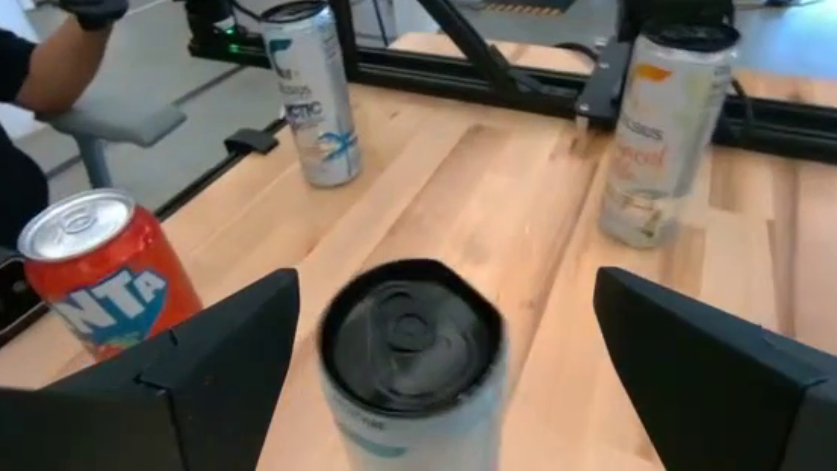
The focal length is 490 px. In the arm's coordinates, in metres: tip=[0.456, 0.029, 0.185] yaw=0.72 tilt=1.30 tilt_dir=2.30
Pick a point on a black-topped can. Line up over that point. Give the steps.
Black-topped can: pixel (412, 327)
Going straight down, the gripper lands at: (453, 379)
Gap right in the picture ~ -0.011 m
Gap up in the picture ~ 0.016 m
Picture right, in the arm's axes = (cos(yaw), sin(yaw)) = (cos(0.72), sin(0.72)) = (0.752, 0.659)
Picture up, in the arm's axes = (-sin(yaw), cos(yaw)) = (-0.659, 0.752)
Move = gap right * picture right + gap up * picture up = -0.011 * (0.752, 0.659) + 0.016 * (-0.659, 0.752) = (-0.019, 0.005) m
Target = tip + move = (0.456, 0.029) + (-0.019, 0.005) = (0.437, 0.034) m
Distance to move = sqrt((-0.019)**2 + 0.005**2) = 0.01965 m
Lined up before the move (within 0.02 m)? 0.01965 < 0.02, so yes
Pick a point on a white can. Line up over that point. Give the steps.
White can: pixel (680, 68)
Going straight down, the gripper lands at: (453, 379)
Gap right in the picture ~ 0.147 m
Gap up in the picture ~ 0.200 m
Picture right, in the arm's axes = (cos(yaw), sin(yaw)) = (cos(0.72), sin(0.72)) = (0.752, 0.659)
Picture up, in the arm's axes = (-sin(yaw), cos(yaw)) = (-0.659, 0.752)
Move = gap right * picture right + gap up * picture up = 0.147 * (0.752, 0.659) + 0.200 * (-0.659, 0.752) = (-0.021, 0.247) m
Target = tip + move = (0.456, 0.029) + (-0.021, 0.247) = (0.435, 0.276) m
Distance to move = sqrt((-0.021)**2 + 0.247**2) = 0.248 m
Lined up before the move (within 0.02 m)? 0.248 >= 0.02, so no
